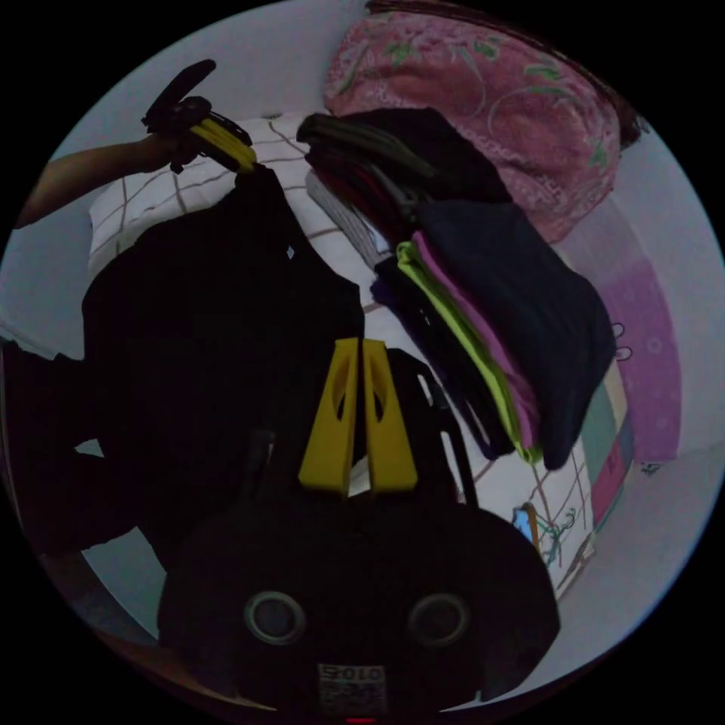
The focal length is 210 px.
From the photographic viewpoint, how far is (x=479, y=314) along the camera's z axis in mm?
184

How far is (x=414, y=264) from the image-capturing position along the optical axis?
0.791 ft

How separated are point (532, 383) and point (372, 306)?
229 mm

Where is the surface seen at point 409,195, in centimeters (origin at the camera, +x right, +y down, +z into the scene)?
(5.2, -20.1, 19.1)

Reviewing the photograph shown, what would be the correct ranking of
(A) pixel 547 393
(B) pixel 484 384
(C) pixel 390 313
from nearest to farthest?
(A) pixel 547 393 → (B) pixel 484 384 → (C) pixel 390 313

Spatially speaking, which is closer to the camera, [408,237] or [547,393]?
[547,393]

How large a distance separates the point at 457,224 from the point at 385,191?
0.327 ft

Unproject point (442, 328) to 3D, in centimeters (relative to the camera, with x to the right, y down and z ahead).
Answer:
(9.0, -4.9, 22.9)

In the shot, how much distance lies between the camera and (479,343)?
21.5cm

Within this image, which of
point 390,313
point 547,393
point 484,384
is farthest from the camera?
point 390,313

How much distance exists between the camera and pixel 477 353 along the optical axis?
0.22m

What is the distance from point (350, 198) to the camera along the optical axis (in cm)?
25.1

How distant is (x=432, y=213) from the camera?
170 mm

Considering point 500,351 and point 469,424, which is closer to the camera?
point 500,351

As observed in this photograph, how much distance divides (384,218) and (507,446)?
0.33 metres

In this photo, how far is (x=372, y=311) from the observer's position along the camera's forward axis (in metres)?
0.30

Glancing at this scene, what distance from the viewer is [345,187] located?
24.1 cm

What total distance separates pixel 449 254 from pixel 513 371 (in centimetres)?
12.9

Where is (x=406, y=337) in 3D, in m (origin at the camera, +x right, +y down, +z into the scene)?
(0.062, -0.049, 0.305)

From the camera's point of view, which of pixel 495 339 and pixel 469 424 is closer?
pixel 495 339

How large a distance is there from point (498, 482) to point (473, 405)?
0.601ft

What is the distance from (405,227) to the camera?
0.706 ft
